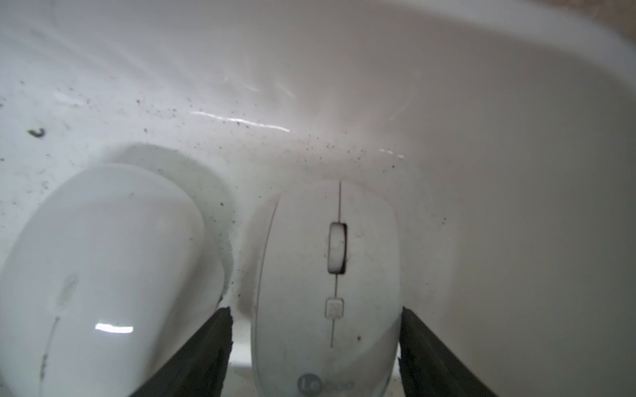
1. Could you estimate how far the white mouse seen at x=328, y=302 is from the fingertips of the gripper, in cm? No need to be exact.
2
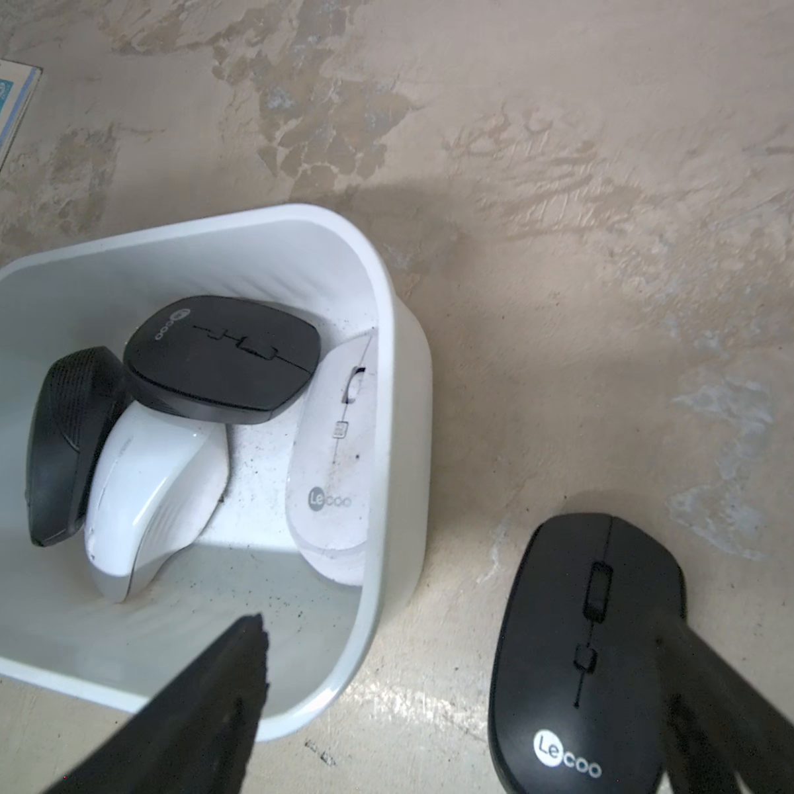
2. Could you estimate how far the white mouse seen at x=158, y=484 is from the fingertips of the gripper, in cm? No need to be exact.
19
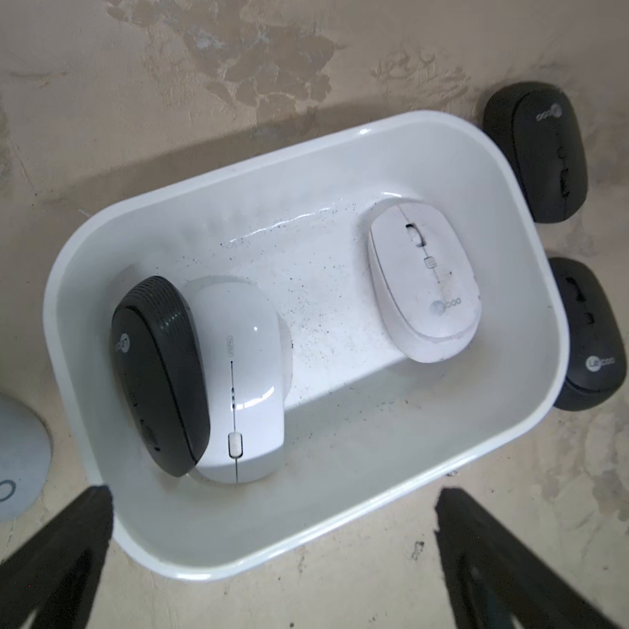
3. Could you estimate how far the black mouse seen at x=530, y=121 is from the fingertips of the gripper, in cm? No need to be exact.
28
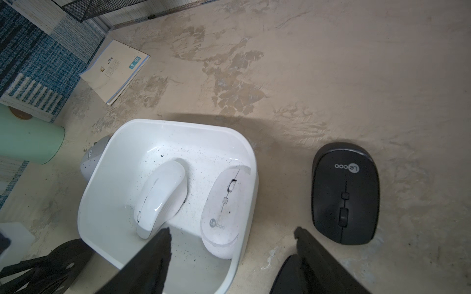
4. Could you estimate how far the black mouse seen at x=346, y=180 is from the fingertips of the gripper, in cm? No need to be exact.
13
